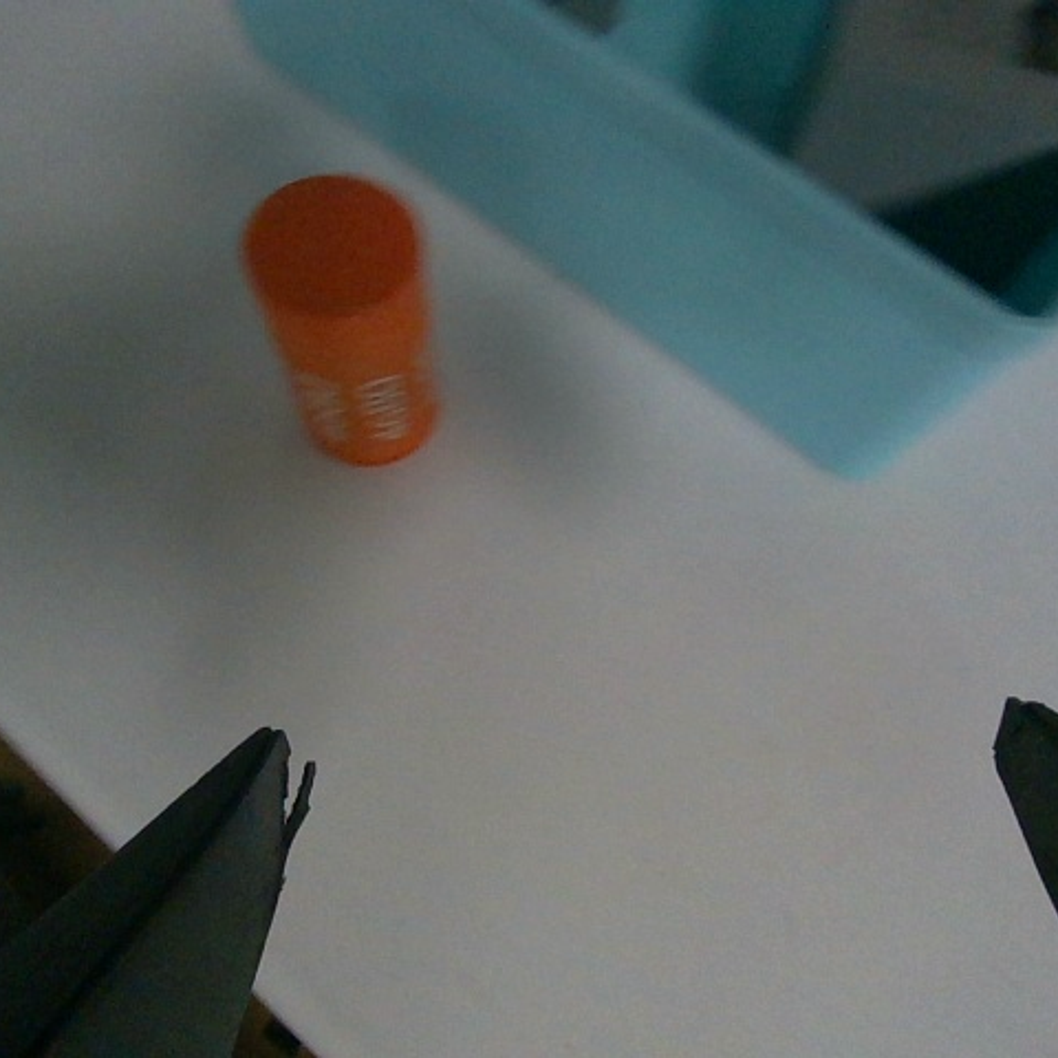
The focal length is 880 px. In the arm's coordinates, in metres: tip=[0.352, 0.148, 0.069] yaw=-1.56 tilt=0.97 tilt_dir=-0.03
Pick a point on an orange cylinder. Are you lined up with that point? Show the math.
Orange cylinder: at (333, 254)
Where the gripper would land, going straight down: (519, 865)
Gap right in the picture ≈ -0.056 m
Gap up in the picture ≈ 0.139 m
Picture right, in the arm's axes = (cos(yaw), sin(yaw)) = (cos(-1.56), sin(-1.56)) = (0.011, -1.000)
Picture up, in the arm's axes = (-sin(yaw), cos(yaw)) = (1.000, 0.011)
Move = gap right · picture right + gap up · picture up = -0.056 · (0.011, -1.000) + 0.139 · (1.000, 0.011) = (0.138, 0.058) m
Goal = tip + move = (0.352, 0.148) + (0.138, 0.058) = (0.490, 0.206) m
Distance to move = √(0.138² + 0.058²) = 0.150 m
Lined up (within 0.02 m)? 0.150 ≥ 0.02, so no
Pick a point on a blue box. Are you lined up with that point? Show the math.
Blue box: at (618, 148)
Where the gripper would land, going straight down: (519, 865)
Gap right in the picture ≈ 0.017 m
Gap up in the picture ≈ 0.173 m
Picture right, in the arm's axes = (cos(yaw), sin(yaw)) = (cos(-1.56), sin(-1.56)) = (0.011, -1.000)
Picture up, in the arm's axes = (-sin(yaw), cos(yaw)) = (1.000, 0.011)
Move = gap right · picture right + gap up · picture up = 0.017 · (0.011, -1.000) + 0.173 · (1.000, 0.011) = (0.173, -0.015) m
Goal = tip + move = (0.352, 0.148) + (0.173, -0.015) = (0.525, 0.133) m
Distance to move = √(0.173² + (-0.015)²) = 0.174 m
Lined up (within 0.02 m)? 0.174 ≥ 0.02, so no
